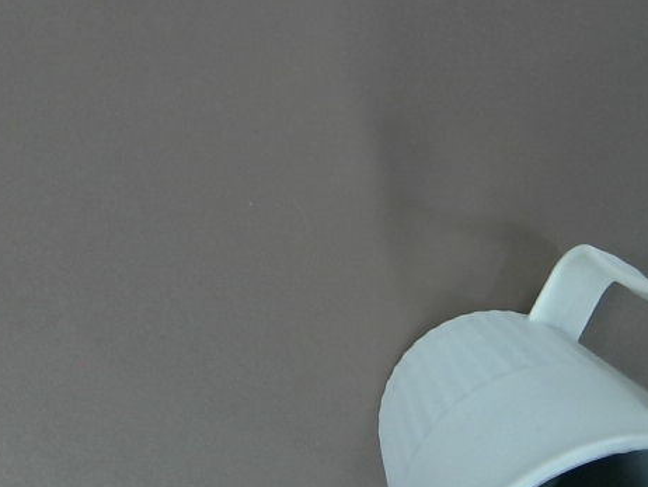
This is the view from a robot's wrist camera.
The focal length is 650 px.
What's the distance from my viewpoint to pixel (x=616, y=427)?

Approximately 130 millimeters.

Find the depth of pixel (x=262, y=0).

199 millimeters from the camera.

need distance pixel (x=561, y=216) to pixel (x=262, y=0)

Approximately 119 millimeters.

Camera distance of pixel (x=108, y=333)?

Looks like 216 millimeters.

Find out if pixel (x=20, y=334) is farther than 400 millimeters from the camera
Answer yes or no.

No

Measure how far pixel (x=20, y=334) and pixel (x=248, y=451) are from each other.

They're about 83 millimeters apart.

For this image, determine the depth of pixel (x=248, y=451).

It's roughly 225 millimeters from the lens.

